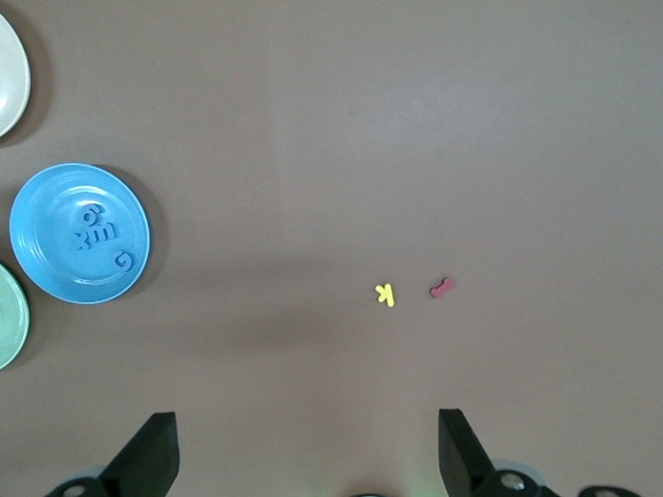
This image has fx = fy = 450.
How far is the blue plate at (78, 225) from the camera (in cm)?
60.7
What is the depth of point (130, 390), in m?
0.685
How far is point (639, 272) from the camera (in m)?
0.633
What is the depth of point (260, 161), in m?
0.618
